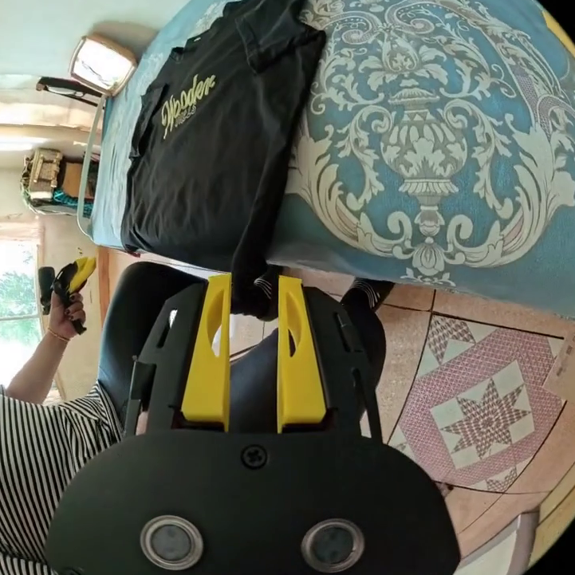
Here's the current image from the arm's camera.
From the viewpoint of this photo, point (423, 184) is 118 mm away.
Seen from the camera, of point (194, 171) and point (218, 421) the further one is point (194, 171).
From the lens, point (214, 240) is about 240 mm away.
In camera coordinates, point (344, 220) has a depth of 153 mm.
Point (111, 179) lies at roughly 537 mm from the camera.
As far as I can tell, point (390, 115) is 123 mm from the camera.
The real-world distance between point (390, 115) and point (194, 171) is approximately 231 mm.
The Euclidean distance from point (214, 240) to point (344, 220) measures 151 mm.
